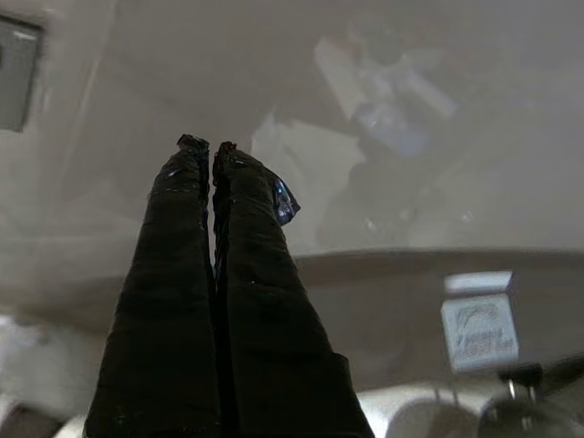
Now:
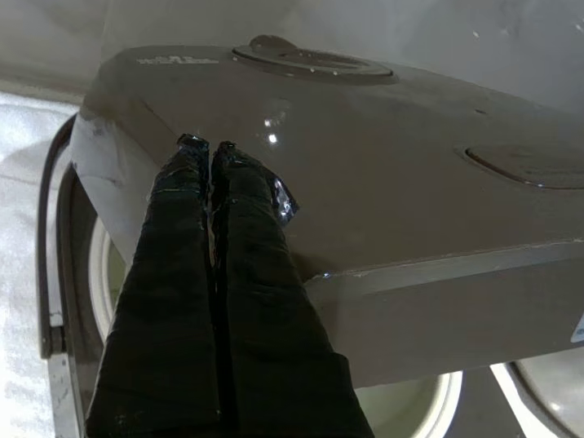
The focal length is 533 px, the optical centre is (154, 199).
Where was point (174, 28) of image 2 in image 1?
[103, 251]
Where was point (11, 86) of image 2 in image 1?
out of view
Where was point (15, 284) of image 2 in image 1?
out of view
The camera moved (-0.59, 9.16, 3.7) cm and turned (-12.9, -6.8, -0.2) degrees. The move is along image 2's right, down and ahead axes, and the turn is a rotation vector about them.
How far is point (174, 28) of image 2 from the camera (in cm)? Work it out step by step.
In image 1: (103, 251)
Lens distortion: small
Without the rotation = (103, 251) rotated by (12.9, 6.8, 0.2) degrees = (167, 130)
Parallax in y = 130 - 28 = 102 px
Pixels from centre = 130 - 199 = -69 px
Depth = (focal length * move down - pixels from centre * move ahead) / parallax = (533 * 9.16 - (-69) * 3.7) / 102 = (4882.28 - (-255.3)) / 102 = 5137.58 / 102 = 50.4 cm
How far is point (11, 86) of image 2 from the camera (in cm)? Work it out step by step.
In image 1: out of view, so can't triangulate
Estimated depth: about 55.0 cm
